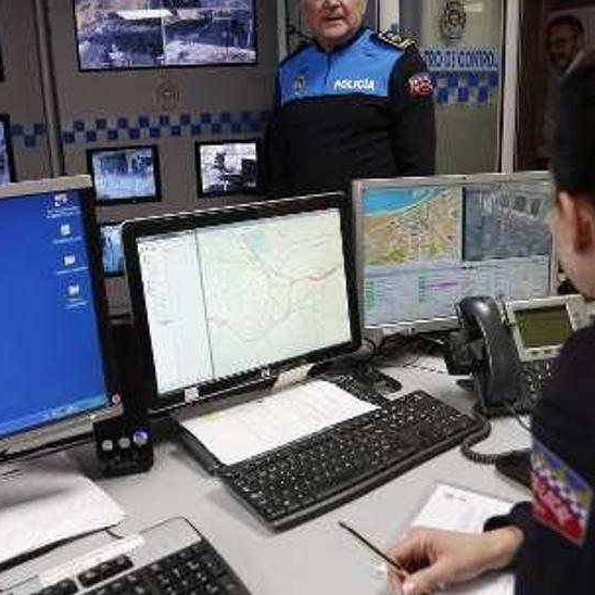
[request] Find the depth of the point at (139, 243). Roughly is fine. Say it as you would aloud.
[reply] four feet
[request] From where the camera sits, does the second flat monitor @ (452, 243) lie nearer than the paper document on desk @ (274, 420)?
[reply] no
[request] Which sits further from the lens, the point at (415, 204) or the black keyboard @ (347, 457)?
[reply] the point at (415, 204)
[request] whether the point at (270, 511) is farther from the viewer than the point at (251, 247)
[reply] no
